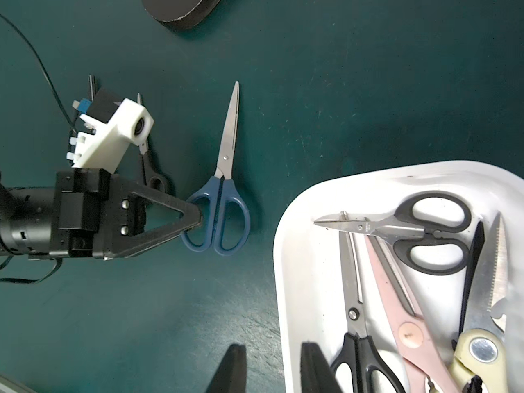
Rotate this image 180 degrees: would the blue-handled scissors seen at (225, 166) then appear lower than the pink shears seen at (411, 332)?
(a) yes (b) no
(a) yes
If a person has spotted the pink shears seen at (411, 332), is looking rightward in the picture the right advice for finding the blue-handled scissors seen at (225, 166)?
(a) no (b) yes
(a) no
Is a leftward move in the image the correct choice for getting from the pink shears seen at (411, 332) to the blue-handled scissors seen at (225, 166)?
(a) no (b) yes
(b) yes
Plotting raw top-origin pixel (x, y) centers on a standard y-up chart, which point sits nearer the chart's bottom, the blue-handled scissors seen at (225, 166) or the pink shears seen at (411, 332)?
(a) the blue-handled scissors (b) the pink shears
(a) the blue-handled scissors
